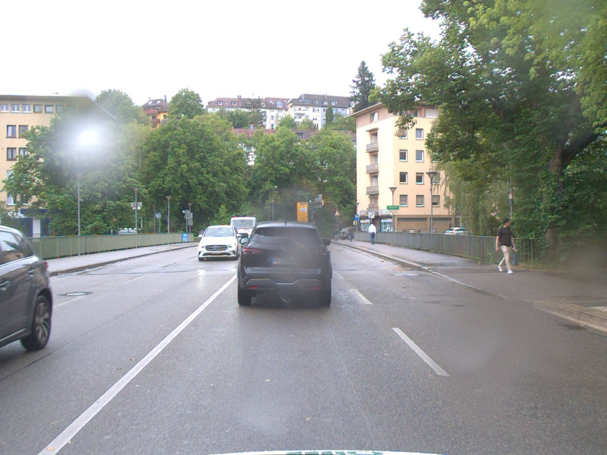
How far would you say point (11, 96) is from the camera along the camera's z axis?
253ft

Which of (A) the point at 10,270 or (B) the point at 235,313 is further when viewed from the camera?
(B) the point at 235,313

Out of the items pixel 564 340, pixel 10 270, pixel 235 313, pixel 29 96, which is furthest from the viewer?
pixel 29 96

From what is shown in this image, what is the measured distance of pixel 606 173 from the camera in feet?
70.2

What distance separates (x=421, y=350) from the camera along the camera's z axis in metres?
7.76

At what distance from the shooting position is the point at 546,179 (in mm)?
21546

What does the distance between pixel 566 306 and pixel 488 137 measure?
17.5 meters

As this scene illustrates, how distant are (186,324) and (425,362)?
4.10 metres

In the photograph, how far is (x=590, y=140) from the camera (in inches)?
869

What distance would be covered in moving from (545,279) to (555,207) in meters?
5.01

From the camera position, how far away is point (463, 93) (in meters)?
22.4

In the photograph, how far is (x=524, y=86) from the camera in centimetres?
2182

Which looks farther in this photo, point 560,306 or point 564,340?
point 560,306

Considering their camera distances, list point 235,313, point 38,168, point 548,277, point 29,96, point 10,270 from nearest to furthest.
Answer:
point 10,270 < point 235,313 < point 548,277 < point 38,168 < point 29,96

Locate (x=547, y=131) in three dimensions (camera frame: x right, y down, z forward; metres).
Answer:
(8.37, -3.16, 21.01)

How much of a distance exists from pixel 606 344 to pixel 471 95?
15.8 metres

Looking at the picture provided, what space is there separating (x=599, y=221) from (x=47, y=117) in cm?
7250

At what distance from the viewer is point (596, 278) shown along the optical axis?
16.9 m

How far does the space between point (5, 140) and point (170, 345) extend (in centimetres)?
7974

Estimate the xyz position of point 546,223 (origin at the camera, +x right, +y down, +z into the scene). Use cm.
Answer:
(853, -14, 2153)

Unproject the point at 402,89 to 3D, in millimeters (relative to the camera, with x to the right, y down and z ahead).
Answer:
(4345, -5765, 26817)

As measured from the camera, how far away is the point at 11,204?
78.4 meters

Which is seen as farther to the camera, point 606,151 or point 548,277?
point 606,151
